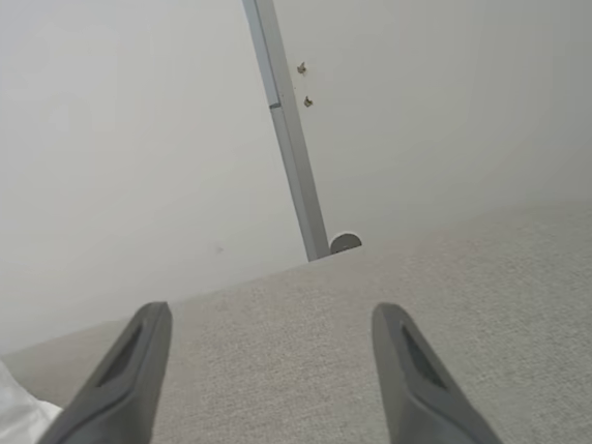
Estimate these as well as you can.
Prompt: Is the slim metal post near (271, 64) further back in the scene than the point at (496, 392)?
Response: yes

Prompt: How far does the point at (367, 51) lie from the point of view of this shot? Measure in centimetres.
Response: Somewhere near 58.6 centimetres.

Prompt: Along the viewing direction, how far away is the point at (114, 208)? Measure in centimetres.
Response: The camera is 55.5 centimetres from the point at (114, 208).

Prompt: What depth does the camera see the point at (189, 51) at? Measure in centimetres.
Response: Maybe 51.3 centimetres.

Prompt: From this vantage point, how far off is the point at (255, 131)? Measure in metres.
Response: Roughly 0.555 metres.

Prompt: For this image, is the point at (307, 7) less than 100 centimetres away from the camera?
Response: yes

